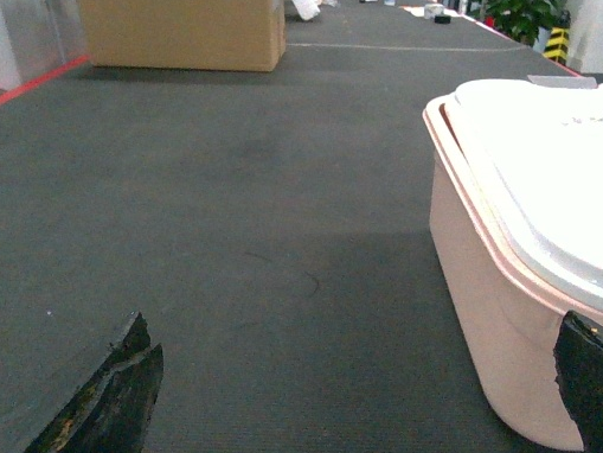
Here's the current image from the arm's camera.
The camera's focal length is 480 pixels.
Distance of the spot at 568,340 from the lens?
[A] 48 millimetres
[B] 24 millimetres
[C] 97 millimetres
[C] 97 millimetres
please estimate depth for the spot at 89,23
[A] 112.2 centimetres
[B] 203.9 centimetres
[A] 112.2 centimetres
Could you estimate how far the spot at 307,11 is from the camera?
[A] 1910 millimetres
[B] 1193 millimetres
[A] 1910 millimetres
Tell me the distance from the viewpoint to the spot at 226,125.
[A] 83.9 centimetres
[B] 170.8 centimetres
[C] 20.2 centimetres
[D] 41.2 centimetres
[A] 83.9 centimetres
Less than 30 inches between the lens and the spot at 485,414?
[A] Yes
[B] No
[A] Yes
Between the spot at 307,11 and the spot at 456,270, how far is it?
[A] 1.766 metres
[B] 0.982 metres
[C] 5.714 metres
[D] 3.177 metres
[A] 1.766 metres
